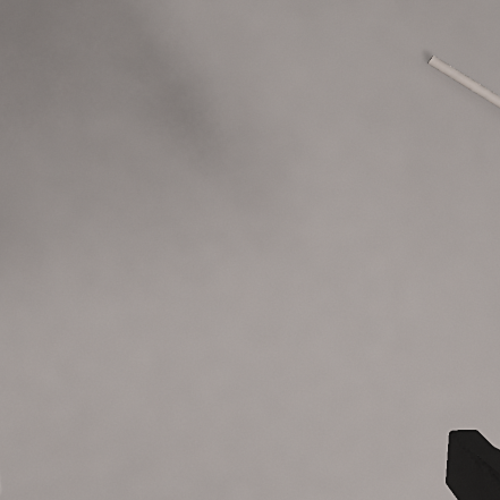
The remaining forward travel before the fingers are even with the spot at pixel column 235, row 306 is 9.5 centimetres.
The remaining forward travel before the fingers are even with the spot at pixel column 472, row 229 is 14.8 centimetres.
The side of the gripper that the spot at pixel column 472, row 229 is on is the right.
